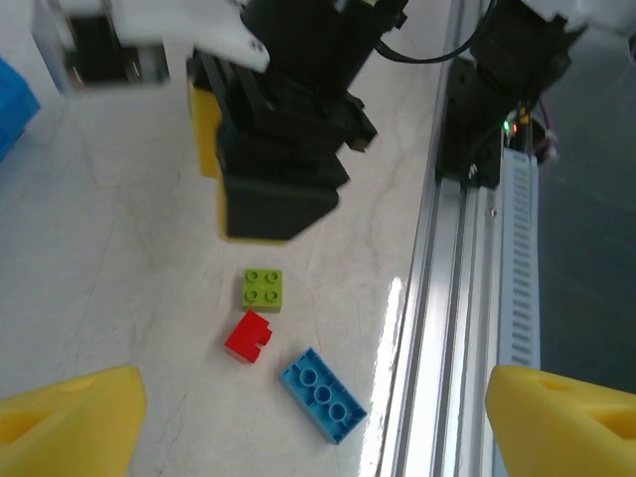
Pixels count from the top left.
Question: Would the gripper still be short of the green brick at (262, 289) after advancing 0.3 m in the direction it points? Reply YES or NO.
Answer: NO.

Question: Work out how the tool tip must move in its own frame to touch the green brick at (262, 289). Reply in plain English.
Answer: In the end effector's own frame, reaching the green brick at (262, 289) takes a move of 0.040 m to the left, 0.102 m down and 0.197 m forward.

